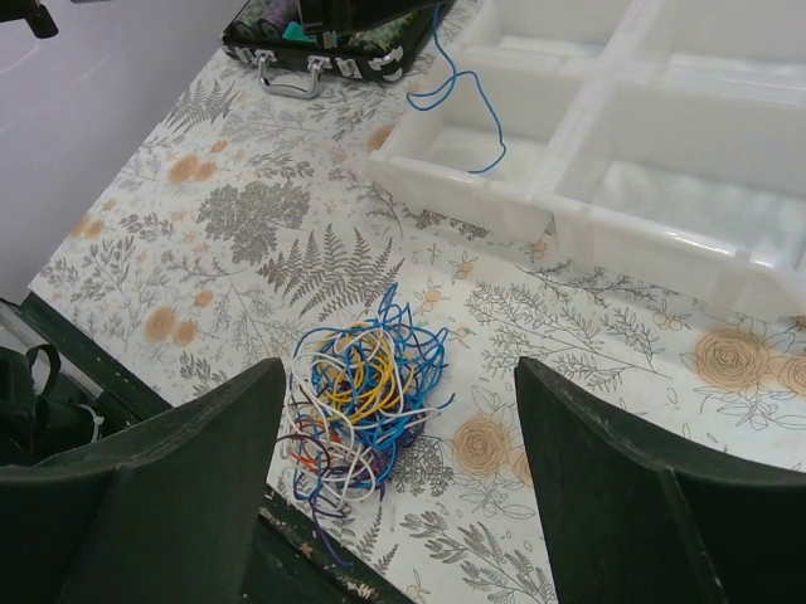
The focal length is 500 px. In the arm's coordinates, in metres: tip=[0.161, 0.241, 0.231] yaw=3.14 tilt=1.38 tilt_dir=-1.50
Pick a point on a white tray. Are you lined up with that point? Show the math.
White tray: pixel (652, 113)
Spot straight below the gripper: (520, 482)
Error right in the picture ≈ 0.129 m
Error up in the picture ≈ 0.232 m
Picture right, in the arm's axes = (cos(yaw), sin(yaw)) = (cos(3.14), sin(3.14)) = (-1.000, 0.002)
Picture up, in the arm's axes = (-sin(yaw), cos(yaw)) = (-0.002, -1.000)
Move = error right · picture right + error up · picture up = 0.129 · (-1.000, 0.002) + 0.232 · (-0.002, -1.000) = (-0.129, -0.232) m
Target = tip + move = (0.161, 0.241) + (-0.129, -0.232) = (0.032, 0.009) m
Length of the move = √((-0.129)² + (-0.232)²) = 0.265 m
Lined up (within 0.02 m)? 0.265 ≥ 0.02, so no
